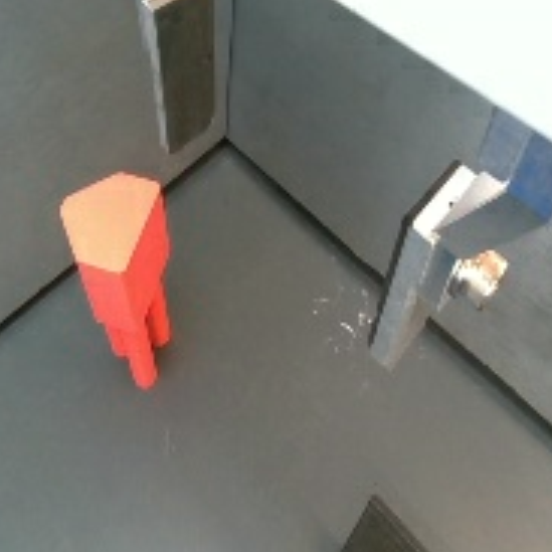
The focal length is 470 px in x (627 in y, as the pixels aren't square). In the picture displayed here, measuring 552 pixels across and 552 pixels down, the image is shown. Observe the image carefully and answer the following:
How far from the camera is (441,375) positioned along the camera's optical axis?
33.1 cm

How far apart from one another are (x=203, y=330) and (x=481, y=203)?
10.36 inches

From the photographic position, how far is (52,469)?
0.285 m

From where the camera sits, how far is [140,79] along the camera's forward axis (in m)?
0.388

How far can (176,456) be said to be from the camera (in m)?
0.293

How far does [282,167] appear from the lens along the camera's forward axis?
0.406 meters

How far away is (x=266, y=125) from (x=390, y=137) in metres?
0.110

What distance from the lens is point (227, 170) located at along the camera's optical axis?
0.426 metres

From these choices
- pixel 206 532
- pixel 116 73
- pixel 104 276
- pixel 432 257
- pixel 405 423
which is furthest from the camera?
pixel 116 73

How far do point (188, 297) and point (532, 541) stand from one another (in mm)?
253

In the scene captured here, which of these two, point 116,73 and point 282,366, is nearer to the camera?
point 282,366

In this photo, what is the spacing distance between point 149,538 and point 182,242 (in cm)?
17.8

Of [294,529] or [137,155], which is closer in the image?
[294,529]

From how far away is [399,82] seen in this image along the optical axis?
1.159 feet

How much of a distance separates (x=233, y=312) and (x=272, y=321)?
30 mm

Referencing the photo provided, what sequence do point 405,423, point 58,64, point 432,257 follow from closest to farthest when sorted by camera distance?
point 432,257 < point 405,423 < point 58,64

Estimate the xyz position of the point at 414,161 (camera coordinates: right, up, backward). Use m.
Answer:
(0.099, 0.061, -0.349)

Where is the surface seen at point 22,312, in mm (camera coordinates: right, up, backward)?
(-190, -20, -342)

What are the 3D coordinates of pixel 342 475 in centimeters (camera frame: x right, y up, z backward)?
(4.1, -9.3, -29.3)

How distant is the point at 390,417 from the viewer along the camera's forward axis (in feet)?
1.030

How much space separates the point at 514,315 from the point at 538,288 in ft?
0.062

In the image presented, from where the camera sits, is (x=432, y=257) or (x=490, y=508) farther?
(x=490, y=508)

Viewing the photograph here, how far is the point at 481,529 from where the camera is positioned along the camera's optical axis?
281mm
